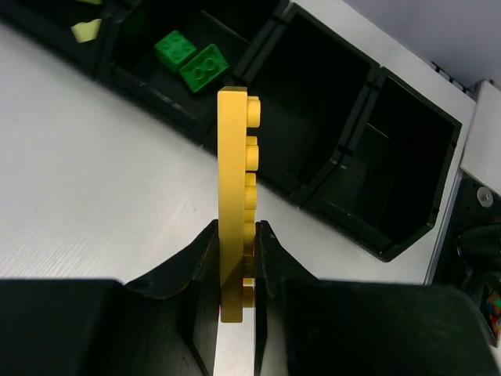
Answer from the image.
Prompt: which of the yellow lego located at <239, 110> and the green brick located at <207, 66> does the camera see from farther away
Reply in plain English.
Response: Checking the yellow lego located at <239, 110> against the green brick located at <207, 66>, the farther from the camera turns out to be the green brick.

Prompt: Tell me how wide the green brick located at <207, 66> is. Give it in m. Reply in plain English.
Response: The green brick located at <207, 66> has a width of 0.031 meters.

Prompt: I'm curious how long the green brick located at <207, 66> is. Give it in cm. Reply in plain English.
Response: From one end to the other, the green brick located at <207, 66> is roughly 4.9 centimeters.

